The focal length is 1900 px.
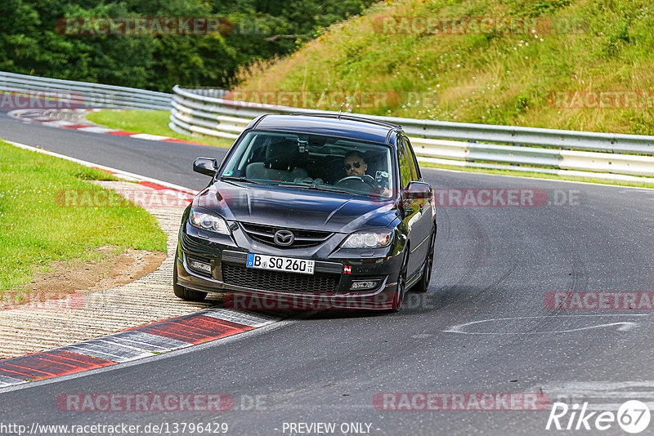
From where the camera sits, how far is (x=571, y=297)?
61.5 ft

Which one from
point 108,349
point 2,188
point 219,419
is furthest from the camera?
point 2,188

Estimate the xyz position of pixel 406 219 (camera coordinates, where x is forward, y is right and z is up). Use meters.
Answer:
(17.69, 0.74, -0.01)

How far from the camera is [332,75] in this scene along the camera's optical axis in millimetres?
62812

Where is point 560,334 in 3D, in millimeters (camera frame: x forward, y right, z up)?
(15672, 1928, -962)

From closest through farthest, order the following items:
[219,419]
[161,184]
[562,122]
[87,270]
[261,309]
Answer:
[219,419]
[261,309]
[87,270]
[161,184]
[562,122]

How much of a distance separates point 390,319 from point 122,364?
150 inches

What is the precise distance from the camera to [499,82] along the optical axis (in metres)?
55.5

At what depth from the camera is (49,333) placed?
15125mm

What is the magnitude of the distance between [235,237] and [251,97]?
45.8 m

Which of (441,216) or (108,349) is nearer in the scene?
(108,349)

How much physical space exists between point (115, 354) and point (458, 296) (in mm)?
5755

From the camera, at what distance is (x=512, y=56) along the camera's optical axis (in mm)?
58125

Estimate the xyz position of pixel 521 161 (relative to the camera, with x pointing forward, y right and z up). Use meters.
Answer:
(42.78, 4.38, 1.28)

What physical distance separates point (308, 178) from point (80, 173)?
1527cm

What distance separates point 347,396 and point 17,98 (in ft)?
198

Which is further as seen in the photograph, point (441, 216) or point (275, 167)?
point (441, 216)

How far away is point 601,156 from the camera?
133ft

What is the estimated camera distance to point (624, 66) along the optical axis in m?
54.2

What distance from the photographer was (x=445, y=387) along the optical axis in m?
12.4

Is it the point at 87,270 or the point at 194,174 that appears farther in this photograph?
the point at 194,174

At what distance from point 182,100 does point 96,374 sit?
142 ft

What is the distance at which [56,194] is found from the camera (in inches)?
1118
